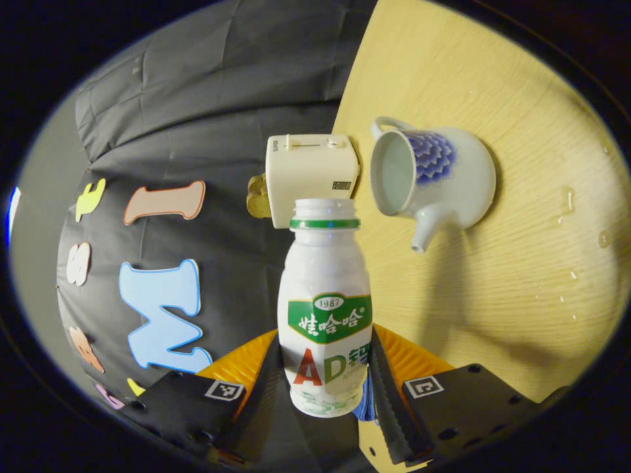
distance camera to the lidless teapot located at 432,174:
11.8 cm.
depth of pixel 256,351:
10.4 cm.
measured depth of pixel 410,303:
25.7 cm.
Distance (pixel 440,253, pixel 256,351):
20.5 cm.
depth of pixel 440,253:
20.0 cm.
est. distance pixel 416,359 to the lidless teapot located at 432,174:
12.8 cm.
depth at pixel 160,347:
39.6 cm.
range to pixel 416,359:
8.6 cm.
